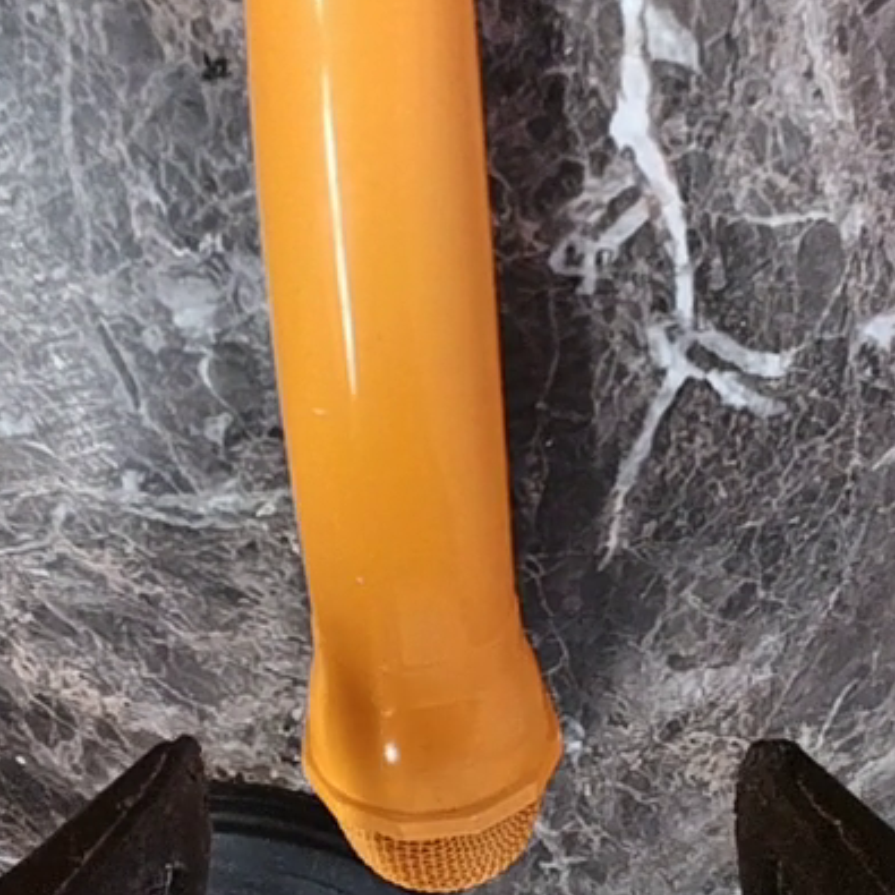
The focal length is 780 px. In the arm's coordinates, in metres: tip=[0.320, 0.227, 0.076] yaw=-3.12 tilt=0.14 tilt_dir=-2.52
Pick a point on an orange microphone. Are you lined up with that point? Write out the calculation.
Orange microphone: pixel (433, 744)
Going straight down, the gripper lands at: (454, 664)
Offset right in the image ~ -0.004 m
Offset up in the image ~ -0.014 m
Image right, in the arm's axes = (cos(yaw), sin(yaw)) = (cos(-3.12), sin(-3.12)) = (-1.000, -0.022)
Image up, in the arm's axes = (-sin(yaw), cos(yaw)) = (0.022, -1.000)
Move = offset right * image right + offset up * image up = -0.004 * (-1.000, -0.022) + (-0.014) * (0.022, -1.000) = (0.004, 0.014) m
Goal = tip + move = (0.320, 0.227) + (0.004, 0.014) = (0.324, 0.241) m
Length of the move = sqrt(0.004**2 + 0.014**2) = 0.015 m
Lined up (within 0.02 m)? 0.015 < 0.02, so yes
